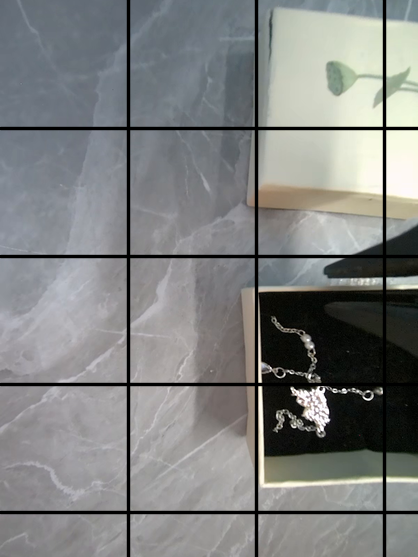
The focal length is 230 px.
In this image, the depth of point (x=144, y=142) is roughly 13.5 cm.
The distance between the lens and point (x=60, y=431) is 12.3 cm.
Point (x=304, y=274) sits 13.5 cm from the camera.
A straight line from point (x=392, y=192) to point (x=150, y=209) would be 11.4 cm long.
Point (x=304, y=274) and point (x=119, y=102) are 13.7 cm apart.
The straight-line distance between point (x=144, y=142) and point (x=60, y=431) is 16.7 cm.
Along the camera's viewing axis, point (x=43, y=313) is 12.7 cm out.
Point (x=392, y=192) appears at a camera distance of 11.7 cm.
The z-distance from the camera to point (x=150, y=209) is 13.3 cm.
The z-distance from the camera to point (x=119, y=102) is 13.6 cm.
